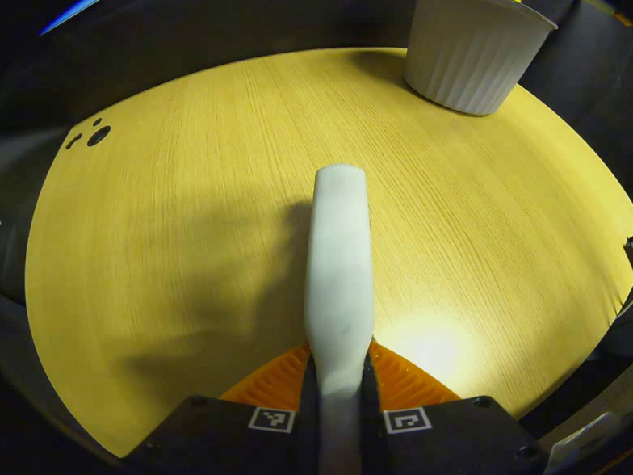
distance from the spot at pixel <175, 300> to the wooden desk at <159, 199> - 11.3 cm
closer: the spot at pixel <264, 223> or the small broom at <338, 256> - the small broom at <338, 256>
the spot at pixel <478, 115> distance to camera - 28.4 cm
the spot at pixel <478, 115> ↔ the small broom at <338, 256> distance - 34.7 cm
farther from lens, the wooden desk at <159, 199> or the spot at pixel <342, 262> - the wooden desk at <159, 199>
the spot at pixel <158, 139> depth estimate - 25.6 cm
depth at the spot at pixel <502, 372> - 15.1 cm
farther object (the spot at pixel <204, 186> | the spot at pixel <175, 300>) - the spot at pixel <204, 186>
